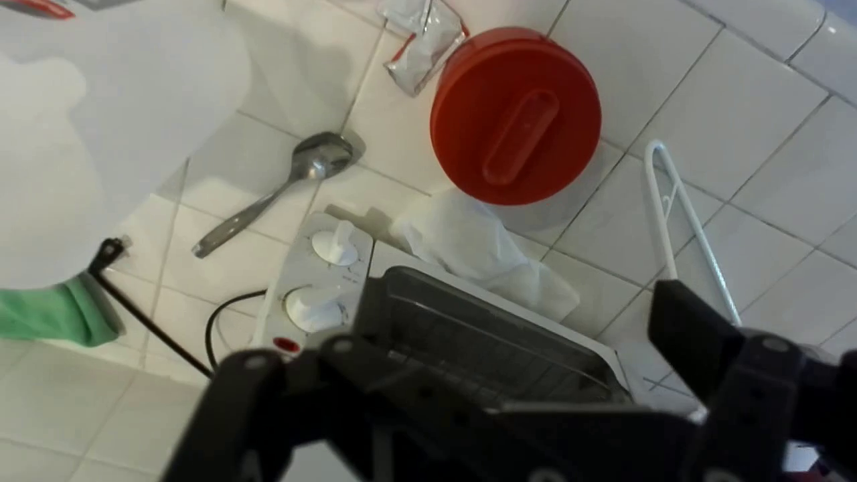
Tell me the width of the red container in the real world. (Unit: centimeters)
12.1cm
